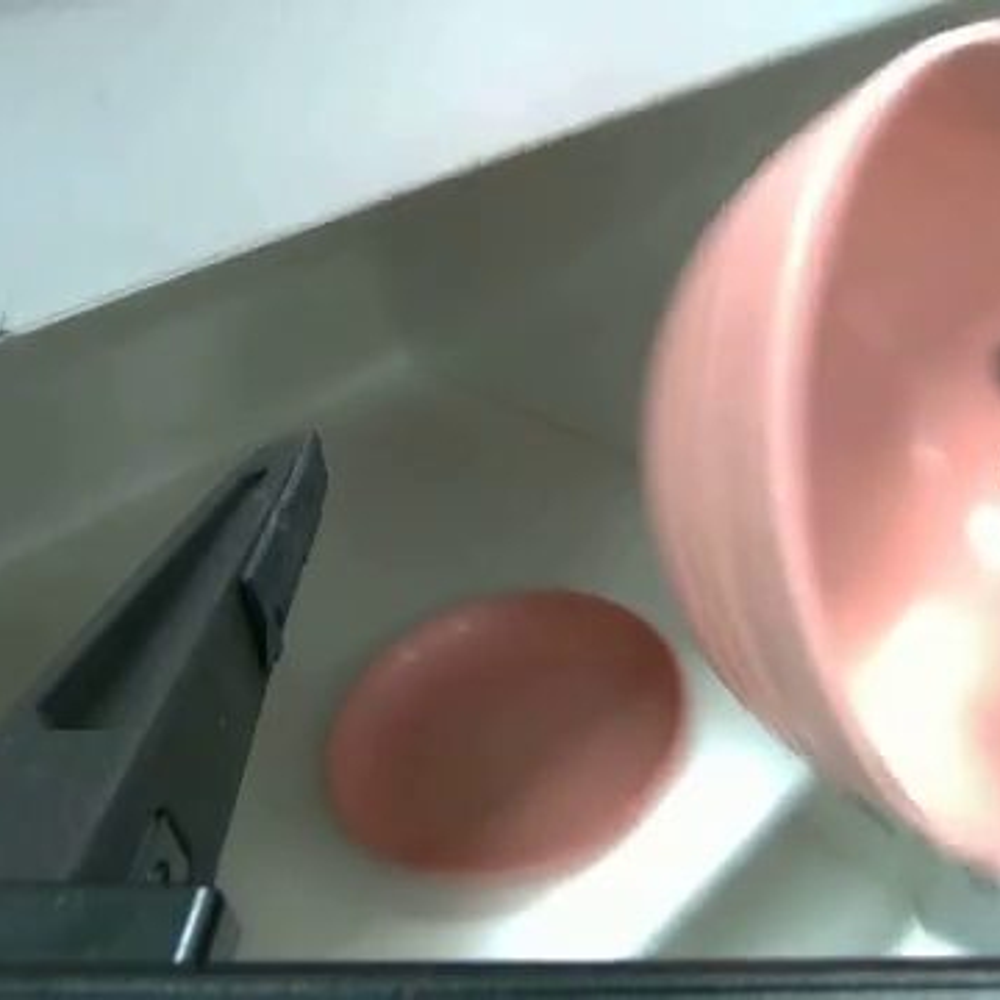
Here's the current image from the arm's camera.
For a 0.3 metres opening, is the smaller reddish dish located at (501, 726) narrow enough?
Yes
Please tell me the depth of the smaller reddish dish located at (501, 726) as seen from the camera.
Roughly 43.1 centimetres
